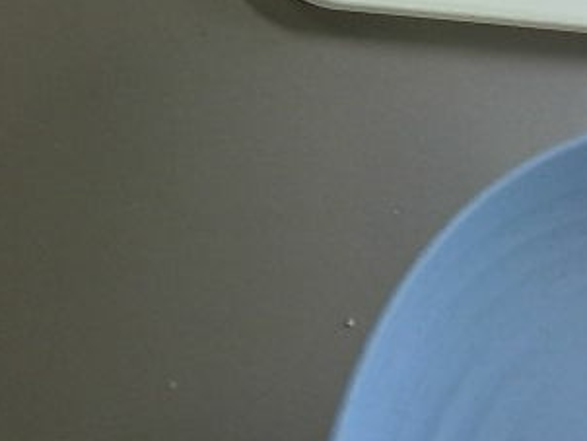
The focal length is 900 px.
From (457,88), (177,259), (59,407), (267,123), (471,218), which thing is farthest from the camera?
(457,88)

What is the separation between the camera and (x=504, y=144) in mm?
360

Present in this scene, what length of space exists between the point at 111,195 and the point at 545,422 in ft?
0.507

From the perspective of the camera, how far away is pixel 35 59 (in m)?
0.295

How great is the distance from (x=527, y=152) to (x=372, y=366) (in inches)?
7.80

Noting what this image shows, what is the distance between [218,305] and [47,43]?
0.345 ft

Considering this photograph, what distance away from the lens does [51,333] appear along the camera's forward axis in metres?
0.280

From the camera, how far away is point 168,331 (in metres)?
0.295

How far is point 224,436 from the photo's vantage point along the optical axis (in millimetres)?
295

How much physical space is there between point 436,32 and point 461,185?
6.3 centimetres

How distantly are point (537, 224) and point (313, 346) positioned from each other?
12.2 centimetres

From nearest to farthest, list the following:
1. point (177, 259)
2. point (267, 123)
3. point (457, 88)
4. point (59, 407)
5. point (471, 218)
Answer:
point (471, 218) < point (59, 407) < point (177, 259) < point (267, 123) < point (457, 88)

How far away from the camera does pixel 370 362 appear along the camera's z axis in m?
0.190

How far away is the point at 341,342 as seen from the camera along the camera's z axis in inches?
12.49

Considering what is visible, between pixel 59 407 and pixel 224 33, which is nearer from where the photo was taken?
pixel 59 407

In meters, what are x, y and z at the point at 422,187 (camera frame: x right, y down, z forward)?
(0.048, -0.013, 0.342)

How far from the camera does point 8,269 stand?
0.916 feet

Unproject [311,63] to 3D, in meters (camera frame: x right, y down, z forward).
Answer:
(0.007, -0.059, 0.335)

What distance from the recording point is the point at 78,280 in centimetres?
28.7

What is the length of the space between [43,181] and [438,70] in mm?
160

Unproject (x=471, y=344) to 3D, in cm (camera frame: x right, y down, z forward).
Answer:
(3.9, 2.7, 20.5)

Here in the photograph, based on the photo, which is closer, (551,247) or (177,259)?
(551,247)

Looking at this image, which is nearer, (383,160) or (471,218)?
(471,218)
